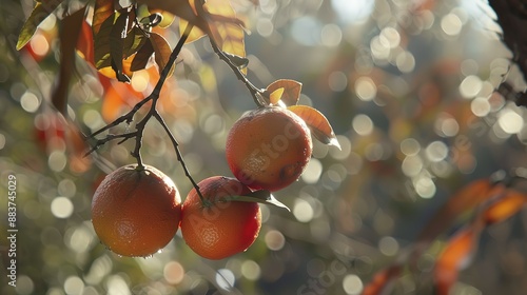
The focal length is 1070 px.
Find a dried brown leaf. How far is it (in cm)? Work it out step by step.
Location: (288, 91)
Endpoints: (269, 84), (299, 96)
Size in pixels = √((299 − 269)² + (96 − 84)²) = 32 px
Physical size ≈ 2.6 cm
Distance = focal length × physical size ÷ size in pixels = 1070 × 2.6 ÷ 32 = 86.9 cm
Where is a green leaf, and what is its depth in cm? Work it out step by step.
Location: (118, 44)
Endpoints: (117, 79), (122, 11)
Size in pixels = √((122 − 117)² + (79 − 11)²) = 68 px
Physical size ≈ 5.0 cm
Distance = focal length × physical size ÷ size in pixels = 1070 × 5.0 ÷ 68 = 78.7 cm
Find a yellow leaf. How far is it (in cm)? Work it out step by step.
Location: (316, 123)
Endpoints: (291, 105), (339, 146)
Size in pixels = √((339 − 291)² + (146 − 105)²) = 63 px
Physical size ≈ 5.1 cm
Distance = focal length × physical size ÷ size in pixels = 1070 × 5.1 ÷ 63 = 86.6 cm
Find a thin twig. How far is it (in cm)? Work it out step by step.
Location: (148, 118)
Endpoints: (139, 169), (190, 23)
Size in pixels = √((190 − 139)² + (169 − 23)²) = 155 px
Physical size ≈ 11.6 cm
Distance = focal length × physical size ÷ size in pixels = 1070 × 11.6 ÷ 155 = 80.1 cm
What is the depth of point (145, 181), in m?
0.82
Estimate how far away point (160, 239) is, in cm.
82.1
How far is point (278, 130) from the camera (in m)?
0.79
